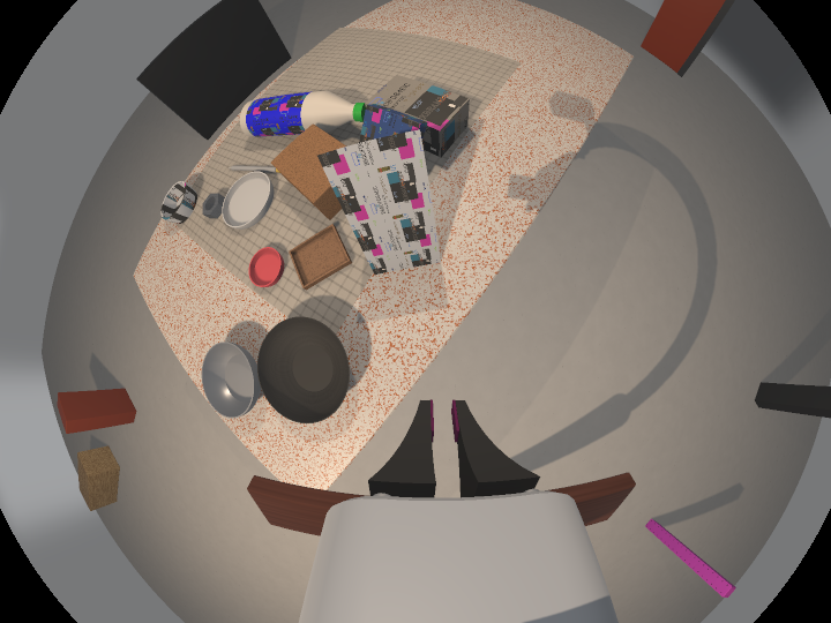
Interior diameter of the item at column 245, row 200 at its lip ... 9 cm
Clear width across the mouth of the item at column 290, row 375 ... 12 cm
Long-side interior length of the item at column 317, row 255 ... 6 cm
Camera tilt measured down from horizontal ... 81°
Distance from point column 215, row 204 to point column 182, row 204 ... 9 cm
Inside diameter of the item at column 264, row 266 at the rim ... 5 cm
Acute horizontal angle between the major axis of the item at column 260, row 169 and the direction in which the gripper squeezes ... 16°
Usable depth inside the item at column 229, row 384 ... 3 cm
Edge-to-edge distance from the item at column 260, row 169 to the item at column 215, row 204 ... 5 cm
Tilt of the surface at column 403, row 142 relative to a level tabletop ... 70°
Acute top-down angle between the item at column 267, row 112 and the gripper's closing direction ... 13°
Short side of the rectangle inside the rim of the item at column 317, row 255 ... 5 cm
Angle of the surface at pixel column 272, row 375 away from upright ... 45°
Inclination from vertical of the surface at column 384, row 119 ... 38°
